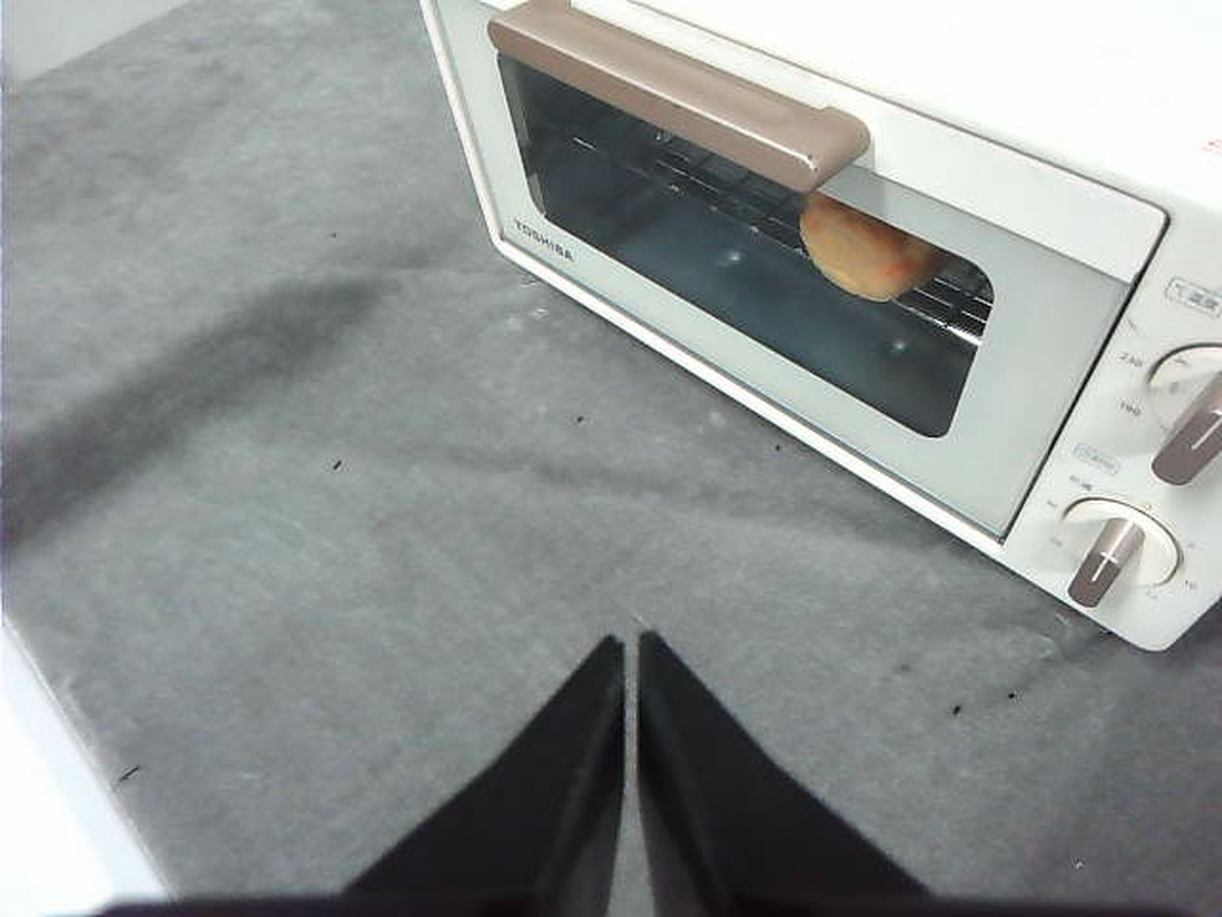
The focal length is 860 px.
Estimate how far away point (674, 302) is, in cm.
39.8
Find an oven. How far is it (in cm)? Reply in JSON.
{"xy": [1068, 247], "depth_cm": 22.9}
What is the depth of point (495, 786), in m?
0.08
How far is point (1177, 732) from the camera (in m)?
0.33
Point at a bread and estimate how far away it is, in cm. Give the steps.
Pixel: (862, 251)
Edge pixels: (801, 227), (924, 284)
Size in the image = sqrt((924 - 801)^2 + (284 - 227)^2) = 136 px
Actual size ≈ 4.9 cm
Depth = focal length * actual size / size in the image = 860 * 4.9 / 136 = 31.0 cm
